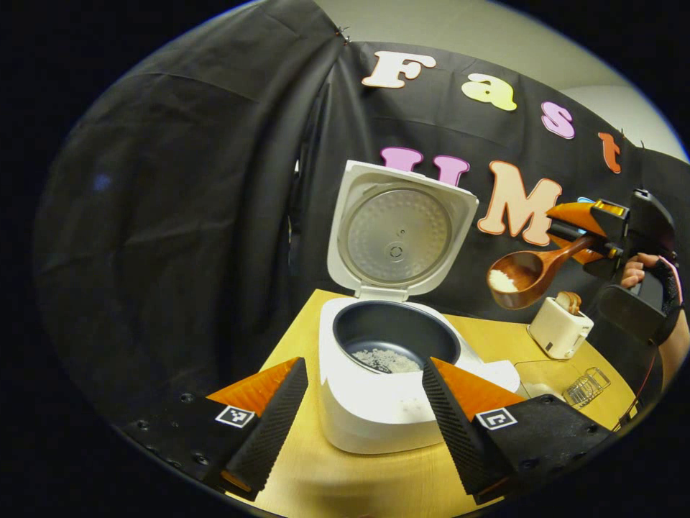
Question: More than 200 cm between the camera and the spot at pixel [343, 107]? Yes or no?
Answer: No

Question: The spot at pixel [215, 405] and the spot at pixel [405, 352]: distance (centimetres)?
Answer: 39.2

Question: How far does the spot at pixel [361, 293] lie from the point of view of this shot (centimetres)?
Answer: 40.5

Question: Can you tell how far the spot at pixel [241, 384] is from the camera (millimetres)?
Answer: 96

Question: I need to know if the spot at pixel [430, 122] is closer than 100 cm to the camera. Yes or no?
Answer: Yes

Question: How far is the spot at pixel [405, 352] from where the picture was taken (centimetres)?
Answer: 39.3

